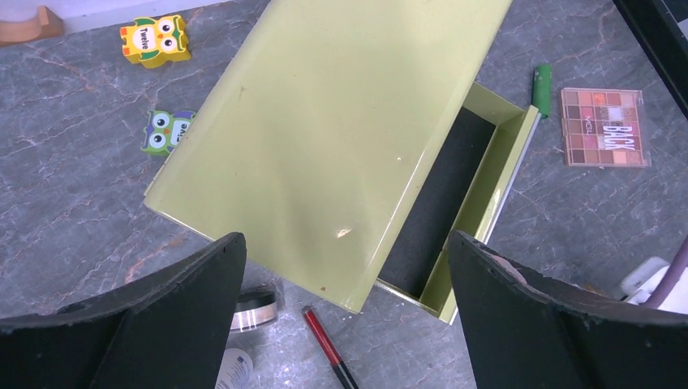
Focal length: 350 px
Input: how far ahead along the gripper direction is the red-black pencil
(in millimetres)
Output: 16 millimetres
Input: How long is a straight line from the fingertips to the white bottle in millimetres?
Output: 270 millimetres
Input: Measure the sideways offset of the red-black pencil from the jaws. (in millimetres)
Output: 10 millimetres to the left
